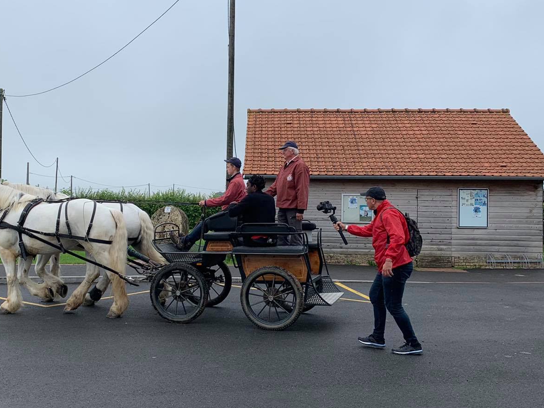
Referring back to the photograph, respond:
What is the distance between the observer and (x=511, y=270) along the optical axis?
1486 cm

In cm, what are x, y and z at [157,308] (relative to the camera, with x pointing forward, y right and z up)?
(703, -154, -140)

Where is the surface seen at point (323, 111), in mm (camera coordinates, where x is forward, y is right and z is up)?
(19346, 1870, 3403)

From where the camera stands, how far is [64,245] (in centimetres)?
748

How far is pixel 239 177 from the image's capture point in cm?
754

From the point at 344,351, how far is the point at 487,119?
1514cm

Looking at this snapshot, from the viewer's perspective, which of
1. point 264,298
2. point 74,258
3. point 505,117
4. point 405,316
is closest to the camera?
point 405,316

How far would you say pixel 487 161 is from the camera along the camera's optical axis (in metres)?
16.1

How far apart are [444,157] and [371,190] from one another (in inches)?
444

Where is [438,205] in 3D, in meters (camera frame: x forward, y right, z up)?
(15.74, 4.92, -0.05)

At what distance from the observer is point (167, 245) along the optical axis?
301 inches

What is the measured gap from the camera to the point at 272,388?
4.63m

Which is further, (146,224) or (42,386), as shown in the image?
(146,224)

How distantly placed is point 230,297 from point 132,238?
2.23 metres

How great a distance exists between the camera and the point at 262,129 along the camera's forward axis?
1812 cm

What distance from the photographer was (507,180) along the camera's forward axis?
15560mm

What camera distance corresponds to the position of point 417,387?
474 cm

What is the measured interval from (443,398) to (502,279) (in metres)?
9.24

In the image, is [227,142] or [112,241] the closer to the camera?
[112,241]

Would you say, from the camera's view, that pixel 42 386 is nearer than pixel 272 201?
Yes

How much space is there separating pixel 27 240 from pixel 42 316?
1.09 metres

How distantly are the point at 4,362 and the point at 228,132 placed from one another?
33.0 feet

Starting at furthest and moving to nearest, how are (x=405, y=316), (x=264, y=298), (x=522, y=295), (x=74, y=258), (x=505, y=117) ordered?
1. (x=505, y=117)
2. (x=74, y=258)
3. (x=522, y=295)
4. (x=264, y=298)
5. (x=405, y=316)
